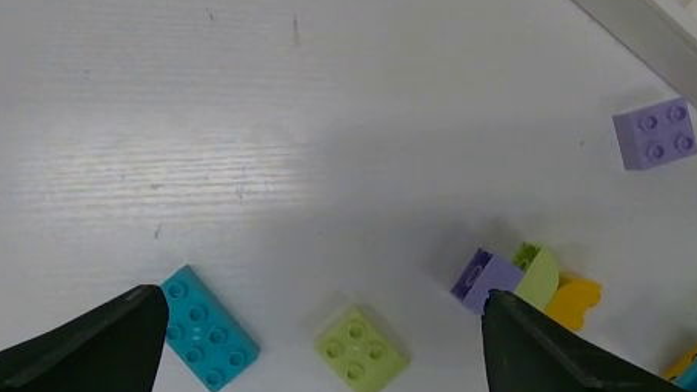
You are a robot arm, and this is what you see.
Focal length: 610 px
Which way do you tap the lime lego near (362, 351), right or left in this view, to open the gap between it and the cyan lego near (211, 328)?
Right.
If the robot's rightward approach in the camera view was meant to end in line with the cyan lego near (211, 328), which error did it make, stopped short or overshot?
Overshot.
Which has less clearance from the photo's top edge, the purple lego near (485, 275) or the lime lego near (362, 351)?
The purple lego.
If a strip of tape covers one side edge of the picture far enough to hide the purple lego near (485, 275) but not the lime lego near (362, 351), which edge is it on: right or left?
Right.
